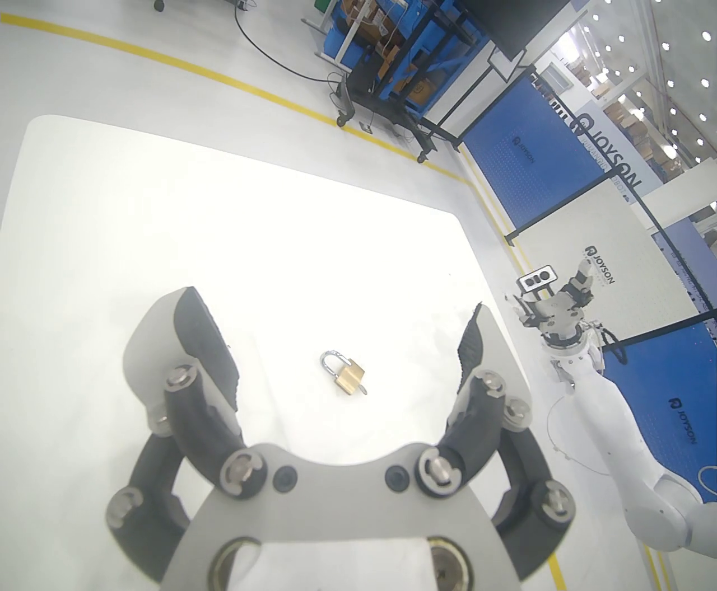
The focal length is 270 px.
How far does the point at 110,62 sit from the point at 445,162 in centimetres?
297.8

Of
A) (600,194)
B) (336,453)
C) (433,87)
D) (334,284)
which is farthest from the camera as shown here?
(433,87)

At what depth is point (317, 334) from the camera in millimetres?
416

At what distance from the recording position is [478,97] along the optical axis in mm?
2864

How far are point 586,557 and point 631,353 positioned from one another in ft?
5.567

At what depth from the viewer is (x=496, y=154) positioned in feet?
9.728

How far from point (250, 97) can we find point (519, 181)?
8.992 ft

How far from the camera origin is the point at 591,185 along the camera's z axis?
7.643ft

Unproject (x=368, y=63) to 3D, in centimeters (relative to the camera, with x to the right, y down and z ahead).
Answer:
(15.9, -175.4, 194.8)

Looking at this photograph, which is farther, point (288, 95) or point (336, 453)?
point (288, 95)

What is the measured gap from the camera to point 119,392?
25.9 cm

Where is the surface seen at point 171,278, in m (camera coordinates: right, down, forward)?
(-0.221, -0.021, 0.330)

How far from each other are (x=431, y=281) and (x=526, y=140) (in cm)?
309.6

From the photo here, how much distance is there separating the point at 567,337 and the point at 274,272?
1.723 feet

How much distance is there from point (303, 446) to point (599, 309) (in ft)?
10.542

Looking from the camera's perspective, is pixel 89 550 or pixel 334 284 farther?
pixel 334 284

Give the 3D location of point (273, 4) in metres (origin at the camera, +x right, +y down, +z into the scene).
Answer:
(-0.745, -2.915, 2.469)

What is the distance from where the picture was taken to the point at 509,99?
277.4 cm

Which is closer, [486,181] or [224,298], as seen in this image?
[224,298]

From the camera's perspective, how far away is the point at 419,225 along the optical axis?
736 millimetres

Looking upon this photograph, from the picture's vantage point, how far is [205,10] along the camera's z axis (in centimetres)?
177.5

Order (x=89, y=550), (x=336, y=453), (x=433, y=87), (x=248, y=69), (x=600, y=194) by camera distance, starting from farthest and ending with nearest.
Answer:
(x=433, y=87) > (x=600, y=194) > (x=248, y=69) > (x=336, y=453) > (x=89, y=550)

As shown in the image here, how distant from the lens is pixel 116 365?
26.7 cm
